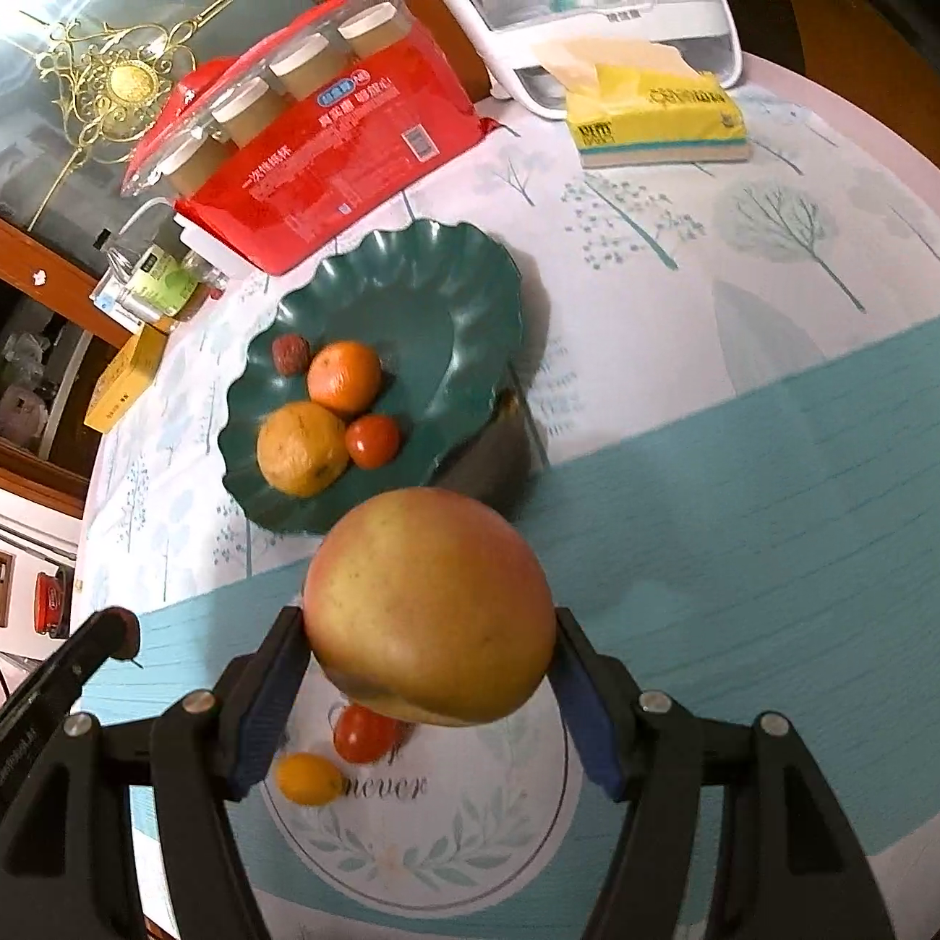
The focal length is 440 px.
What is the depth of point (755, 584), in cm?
13.8
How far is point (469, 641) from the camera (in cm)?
8.8
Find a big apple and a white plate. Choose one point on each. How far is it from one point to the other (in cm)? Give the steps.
Big apple: pixel (429, 606), depth ≈ 8.9 cm
White plate: pixel (424, 861), depth ≈ 16.3 cm
Offset in the image plane ≈ 15.6 cm
Depth offset = 16.3 - 8.9 = 7.4 cm
Straight-line distance = √(offset in the image plane² + depth offset²) = √(15.6² + 7.4²) = 17.3 cm
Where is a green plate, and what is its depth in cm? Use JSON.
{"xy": [460, 304], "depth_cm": 25.5}
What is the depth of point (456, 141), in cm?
32.8
